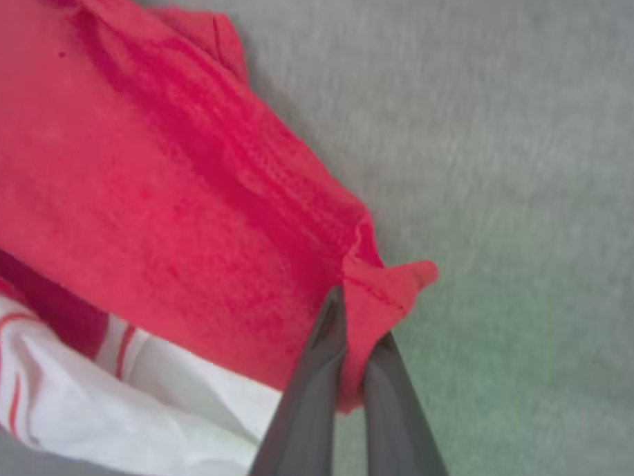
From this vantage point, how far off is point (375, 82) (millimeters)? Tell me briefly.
It's roughly 107 millimeters from the lens.
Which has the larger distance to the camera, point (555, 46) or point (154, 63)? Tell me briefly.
The more distant is point (154, 63).
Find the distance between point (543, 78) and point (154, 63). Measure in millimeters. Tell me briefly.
roughly 125 millimeters
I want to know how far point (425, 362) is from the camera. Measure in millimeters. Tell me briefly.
I'd say 108 millimeters.
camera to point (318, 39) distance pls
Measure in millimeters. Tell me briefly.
110 millimeters, roughly.
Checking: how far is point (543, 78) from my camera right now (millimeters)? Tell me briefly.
97 millimeters.
